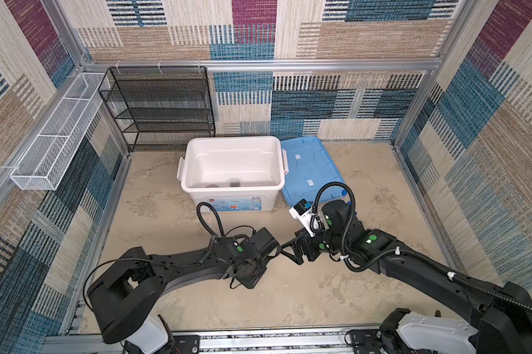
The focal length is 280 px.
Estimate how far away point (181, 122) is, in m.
1.17
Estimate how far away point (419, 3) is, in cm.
85.4
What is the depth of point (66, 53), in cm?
89.9
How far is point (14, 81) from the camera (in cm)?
68.7
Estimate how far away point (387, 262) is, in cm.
55.2
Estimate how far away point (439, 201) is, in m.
1.02
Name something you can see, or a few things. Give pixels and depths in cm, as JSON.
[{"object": "white plastic storage bin", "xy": [224, 173], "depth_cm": 112.0}, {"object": "white wire mesh basket", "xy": [45, 163], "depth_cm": 71.7}, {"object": "black wire shelf rack", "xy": [152, 108], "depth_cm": 112.2}]
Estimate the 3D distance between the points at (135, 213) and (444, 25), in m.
1.21
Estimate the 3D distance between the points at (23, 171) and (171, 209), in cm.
46.8
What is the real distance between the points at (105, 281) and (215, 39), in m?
0.77
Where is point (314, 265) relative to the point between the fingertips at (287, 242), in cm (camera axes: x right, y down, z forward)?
5.7, 3.5, -9.1
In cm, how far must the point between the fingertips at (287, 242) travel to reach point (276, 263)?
15.1
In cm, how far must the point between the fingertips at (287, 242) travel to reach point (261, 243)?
15.9
